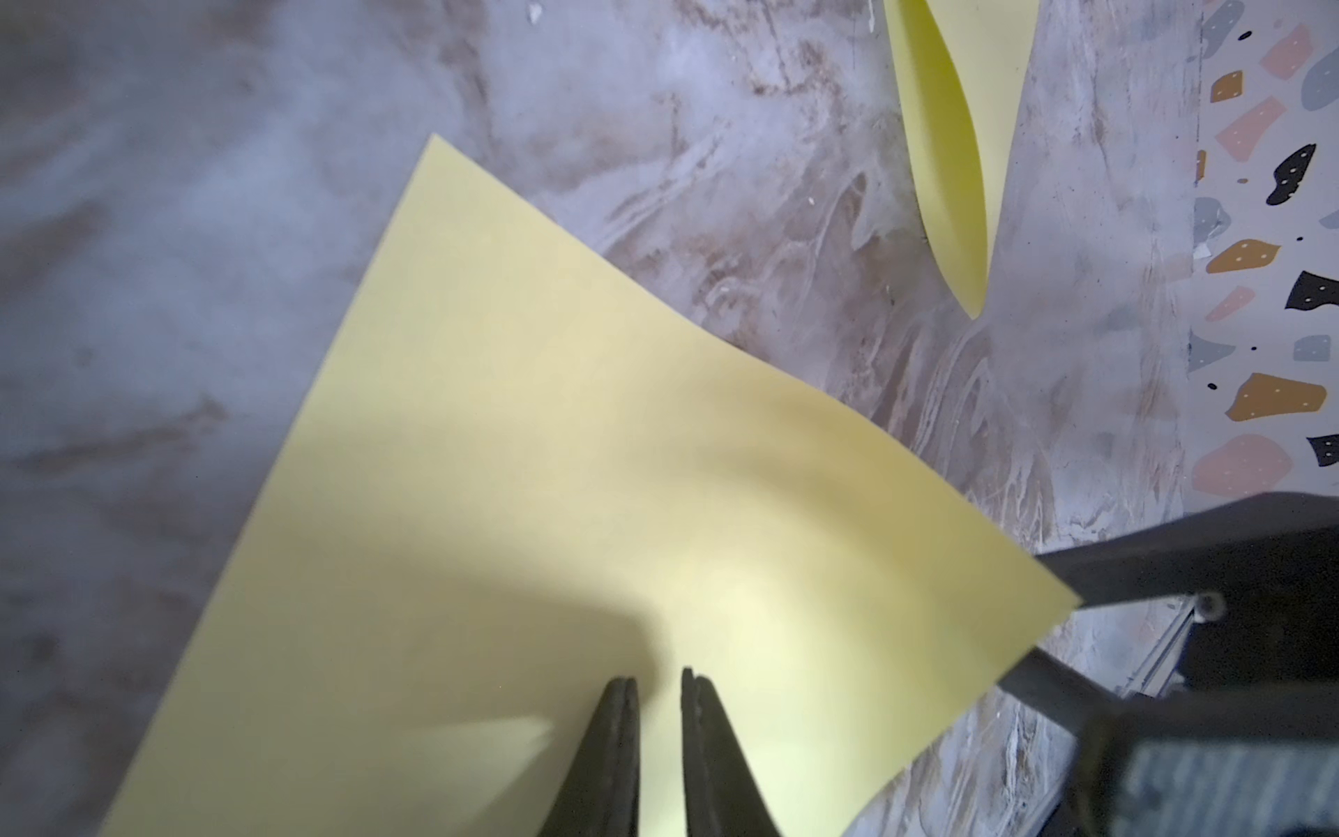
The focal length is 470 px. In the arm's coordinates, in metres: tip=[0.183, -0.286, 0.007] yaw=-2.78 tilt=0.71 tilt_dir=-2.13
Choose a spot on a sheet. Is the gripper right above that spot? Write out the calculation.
Sheet: pixel (578, 471)
Going straight down, the gripper lands at: (659, 698)
Offset right in the image ≈ -0.016 m
Offset up in the image ≈ 0.045 m
Image right, in the arm's axes = (cos(yaw), sin(yaw)) = (cos(-2.78), sin(-2.78)) = (-0.935, -0.354)
Image up, in the arm's axes = (-sin(yaw), cos(yaw)) = (0.354, -0.935)
Move = offset right × image right + offset up × image up = -0.016 × (-0.935, -0.354) + 0.045 × (0.354, -0.935) = (0.031, -0.036) m
Target = tip + move = (0.183, -0.286) + (0.031, -0.036) = (0.214, -0.322) m
Distance to move = √(0.031² + (-0.036)²) = 0.048 m
Lined up (within 0.02 m)? 0.048 ≥ 0.02, so no
